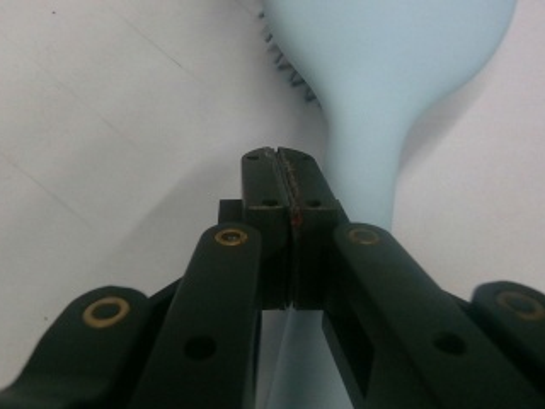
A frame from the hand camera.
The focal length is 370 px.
Question: The hairbrush near (387, 69) or the point at (48, 244): which one is nearer the camera?
(A) the hairbrush near (387, 69)
(B) the point at (48, 244)
Answer: (A)

Question: depth from camera for the point at (428, 28)
(A) 53 mm
(B) 222 mm
(C) 86 mm
(D) 138 mm
Answer: (C)

Question: How far off is the point at (404, 278) from whoever took this picture?
(A) 63 mm
(B) 43 mm
Answer: (A)

Question: Please estimate how far the hairbrush near (387, 69) lies from the point at (428, 28).
Answer: 12 mm

Question: Hey, which is nearer the camera, the point at (31, 23) or the point at (310, 266)?
(A) the point at (310, 266)
(B) the point at (31, 23)
Answer: (A)

Question: Estimate the camera's range to the point at (41, 144).
(A) 233 mm
(B) 117 mm
(C) 165 mm
Answer: (B)

